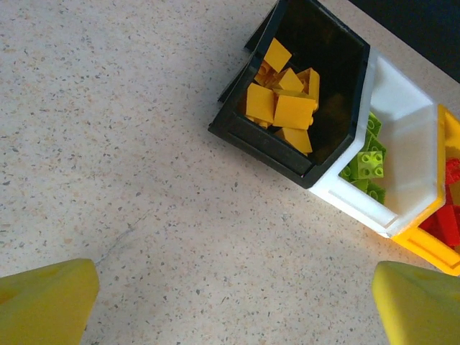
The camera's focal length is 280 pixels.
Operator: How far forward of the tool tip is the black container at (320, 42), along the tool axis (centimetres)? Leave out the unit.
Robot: 27.4
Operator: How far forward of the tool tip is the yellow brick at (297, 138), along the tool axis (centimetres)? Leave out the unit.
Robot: 20.6
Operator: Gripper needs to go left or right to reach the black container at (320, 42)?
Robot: right
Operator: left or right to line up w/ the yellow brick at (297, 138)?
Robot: right
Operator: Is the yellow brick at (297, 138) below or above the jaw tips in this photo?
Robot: above
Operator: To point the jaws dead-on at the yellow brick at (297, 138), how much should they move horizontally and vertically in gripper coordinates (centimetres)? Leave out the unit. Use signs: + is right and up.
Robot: [6.5, -2.7]
